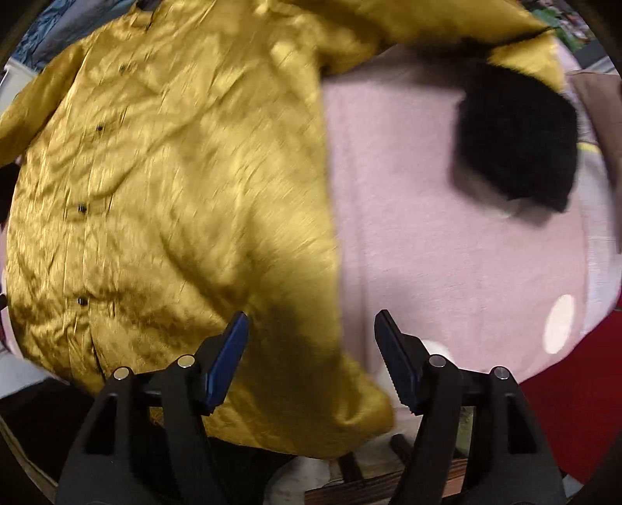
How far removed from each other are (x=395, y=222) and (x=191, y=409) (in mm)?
144

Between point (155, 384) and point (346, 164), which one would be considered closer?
point (155, 384)

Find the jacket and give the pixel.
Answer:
[163, 186]

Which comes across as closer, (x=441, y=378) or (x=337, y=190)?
(x=441, y=378)

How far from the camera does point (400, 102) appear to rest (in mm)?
148

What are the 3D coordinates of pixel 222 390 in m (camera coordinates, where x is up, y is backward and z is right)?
(-0.050, -0.071, -0.031)

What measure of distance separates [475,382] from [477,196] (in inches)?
5.55

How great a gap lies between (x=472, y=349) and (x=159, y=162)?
10.56 inches

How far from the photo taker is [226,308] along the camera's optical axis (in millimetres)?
126

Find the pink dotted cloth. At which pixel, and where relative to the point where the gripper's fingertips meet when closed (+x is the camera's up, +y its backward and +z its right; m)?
[447, 253], offset (0.036, -0.015, 0.093)

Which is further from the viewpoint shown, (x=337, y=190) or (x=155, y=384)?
(x=337, y=190)

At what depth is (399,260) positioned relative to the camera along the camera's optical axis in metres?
0.144

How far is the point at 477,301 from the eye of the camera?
0.475 feet

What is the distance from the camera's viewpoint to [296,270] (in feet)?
0.371

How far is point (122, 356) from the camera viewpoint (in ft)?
0.412

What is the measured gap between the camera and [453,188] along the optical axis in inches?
5.76

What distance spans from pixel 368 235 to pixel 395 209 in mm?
25

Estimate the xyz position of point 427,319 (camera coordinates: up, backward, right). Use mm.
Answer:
(-46, -145, 80)

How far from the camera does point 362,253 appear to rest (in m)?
0.144
